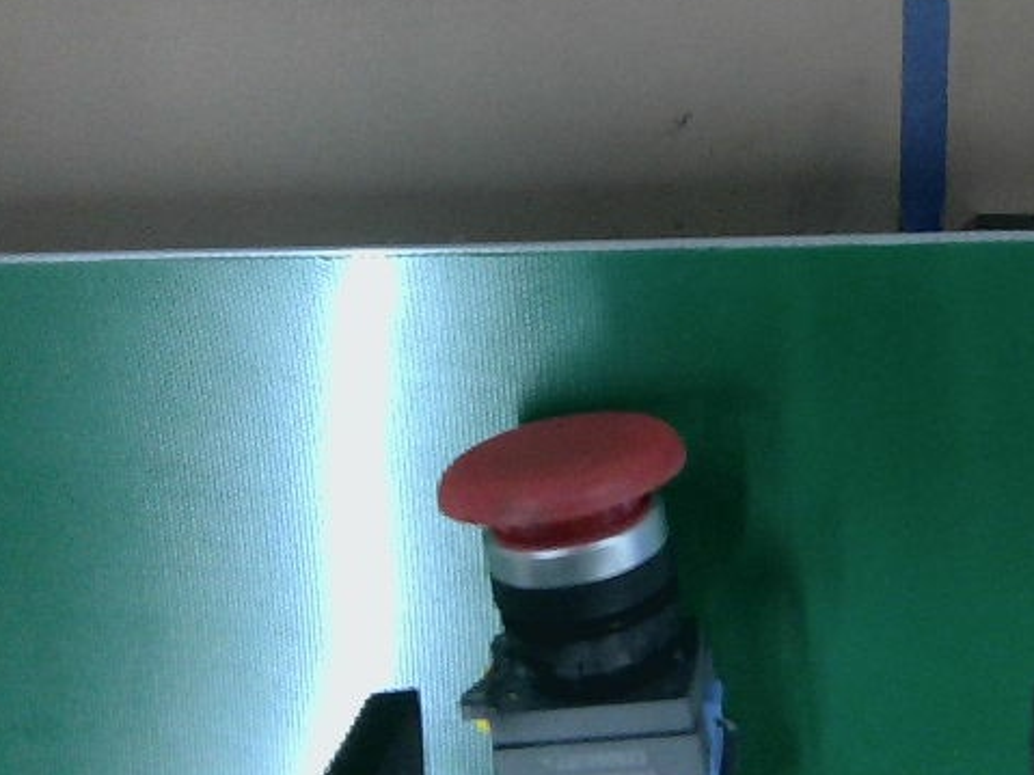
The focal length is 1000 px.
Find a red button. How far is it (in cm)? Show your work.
Location: (560, 482)
Opposite edges: (442, 509), (684, 453)
Size in pixels = √((684 − 442)² + (509 − 453)²) = 248 px
Actual size ≈ 3.9 cm
Distance from the camera = focal length × actual size / size in pixels = 1000 × 3.9 / 248 = 15.7 cm
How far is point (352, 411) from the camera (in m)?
0.183
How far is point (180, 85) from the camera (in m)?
0.251
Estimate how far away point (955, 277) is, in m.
0.165
